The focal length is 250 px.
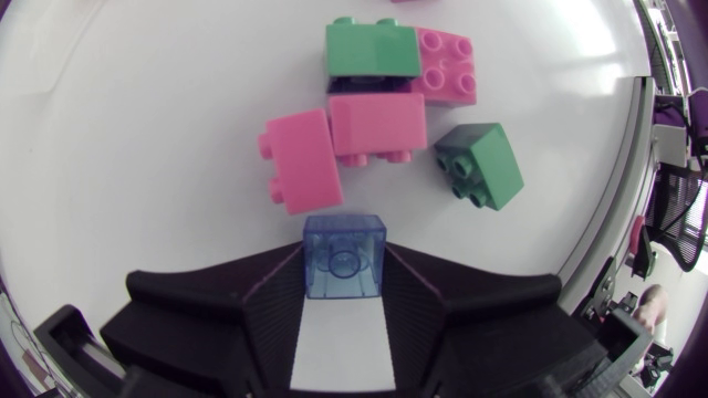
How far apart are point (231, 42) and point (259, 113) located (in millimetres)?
38

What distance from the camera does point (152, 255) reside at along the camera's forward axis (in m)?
0.107

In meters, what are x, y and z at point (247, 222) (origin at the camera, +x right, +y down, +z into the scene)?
(-0.045, 0.020, 0.110)

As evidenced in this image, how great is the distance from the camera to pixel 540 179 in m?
0.125

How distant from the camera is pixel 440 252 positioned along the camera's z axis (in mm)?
124

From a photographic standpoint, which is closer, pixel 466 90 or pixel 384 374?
pixel 466 90

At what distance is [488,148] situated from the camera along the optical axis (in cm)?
8.4

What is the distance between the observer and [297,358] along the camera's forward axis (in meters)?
0.128

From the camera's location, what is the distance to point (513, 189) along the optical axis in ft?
0.289

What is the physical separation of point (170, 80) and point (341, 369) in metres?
0.199

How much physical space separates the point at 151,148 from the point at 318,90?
0.089 metres

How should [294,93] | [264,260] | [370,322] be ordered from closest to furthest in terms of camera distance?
[264,260] → [294,93] → [370,322]

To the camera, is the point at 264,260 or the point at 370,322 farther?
the point at 370,322

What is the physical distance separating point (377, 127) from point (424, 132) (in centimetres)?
1.6

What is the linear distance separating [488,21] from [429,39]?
6.2cm

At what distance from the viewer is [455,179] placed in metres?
0.111

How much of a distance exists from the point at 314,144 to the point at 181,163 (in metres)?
0.072

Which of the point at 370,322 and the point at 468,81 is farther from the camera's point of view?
the point at 370,322

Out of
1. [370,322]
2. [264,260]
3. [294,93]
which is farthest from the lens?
[370,322]

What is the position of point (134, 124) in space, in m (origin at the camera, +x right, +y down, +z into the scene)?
(-0.108, -0.029, 0.094)

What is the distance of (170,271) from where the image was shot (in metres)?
0.110

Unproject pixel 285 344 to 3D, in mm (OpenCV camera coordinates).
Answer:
(-19, 53, 67)

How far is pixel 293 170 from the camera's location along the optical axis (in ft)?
0.255
